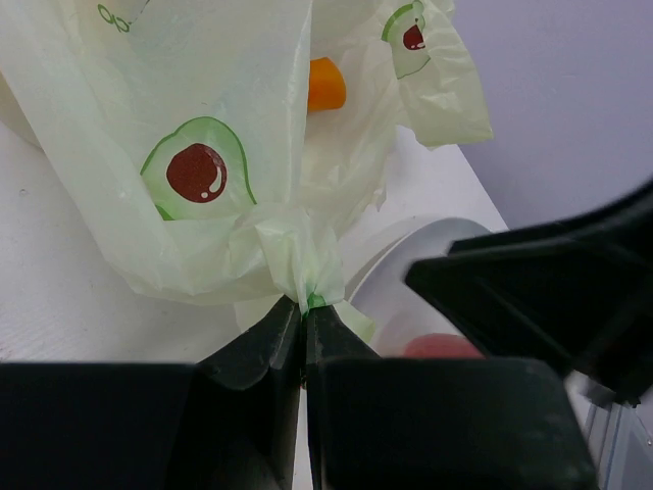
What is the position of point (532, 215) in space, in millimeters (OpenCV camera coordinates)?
(289, -53, 533)

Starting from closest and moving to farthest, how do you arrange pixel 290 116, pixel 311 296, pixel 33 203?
pixel 311 296 → pixel 290 116 → pixel 33 203

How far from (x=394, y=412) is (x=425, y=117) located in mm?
335

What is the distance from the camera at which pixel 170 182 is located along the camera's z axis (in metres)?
0.174

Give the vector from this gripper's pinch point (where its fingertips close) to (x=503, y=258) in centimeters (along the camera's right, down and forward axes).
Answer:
(7.8, -1.5, 0.6)

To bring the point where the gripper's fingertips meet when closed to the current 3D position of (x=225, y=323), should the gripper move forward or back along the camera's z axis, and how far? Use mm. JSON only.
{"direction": "forward", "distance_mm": 114}

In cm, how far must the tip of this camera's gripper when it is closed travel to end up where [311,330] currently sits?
4.7

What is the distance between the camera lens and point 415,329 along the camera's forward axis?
356 mm

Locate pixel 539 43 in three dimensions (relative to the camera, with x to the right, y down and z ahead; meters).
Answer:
(0.253, -0.243, 0.446)

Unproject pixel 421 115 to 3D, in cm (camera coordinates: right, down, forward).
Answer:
(8.7, -11.8, 33.3)

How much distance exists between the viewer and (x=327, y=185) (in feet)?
1.154

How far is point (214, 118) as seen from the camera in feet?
0.573

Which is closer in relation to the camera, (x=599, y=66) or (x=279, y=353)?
(x=279, y=353)

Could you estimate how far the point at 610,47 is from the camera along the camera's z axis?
0.412 metres

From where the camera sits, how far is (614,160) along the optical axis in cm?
45.2

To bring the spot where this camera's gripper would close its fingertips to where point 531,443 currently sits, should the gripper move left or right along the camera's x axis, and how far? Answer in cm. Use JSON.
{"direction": "right", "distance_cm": 2.2}

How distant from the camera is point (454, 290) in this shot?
0.170 meters

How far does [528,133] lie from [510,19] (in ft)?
0.436

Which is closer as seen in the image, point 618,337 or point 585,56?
point 618,337

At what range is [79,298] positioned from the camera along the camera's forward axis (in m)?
0.221

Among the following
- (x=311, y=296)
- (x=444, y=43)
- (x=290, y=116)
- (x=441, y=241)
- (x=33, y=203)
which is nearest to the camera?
(x=311, y=296)

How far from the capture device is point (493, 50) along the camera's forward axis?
18.70 inches

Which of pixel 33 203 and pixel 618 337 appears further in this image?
pixel 33 203

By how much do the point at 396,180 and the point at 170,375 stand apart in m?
0.429

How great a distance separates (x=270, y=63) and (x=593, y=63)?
16.90 inches

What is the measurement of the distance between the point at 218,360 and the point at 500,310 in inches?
4.74

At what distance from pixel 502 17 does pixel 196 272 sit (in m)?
0.492
